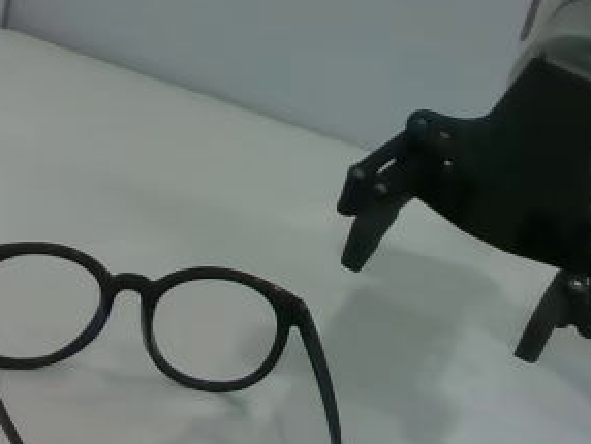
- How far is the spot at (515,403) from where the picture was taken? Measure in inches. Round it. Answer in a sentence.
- The camera depth at the spot at (515,403) is 24 inches.
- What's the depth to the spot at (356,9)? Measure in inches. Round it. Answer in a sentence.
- The z-distance from the camera to the spot at (356,9) is 37 inches.
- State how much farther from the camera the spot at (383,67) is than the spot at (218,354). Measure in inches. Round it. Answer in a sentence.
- Depth-wise, the spot at (383,67) exceeds the spot at (218,354) by 15 inches.
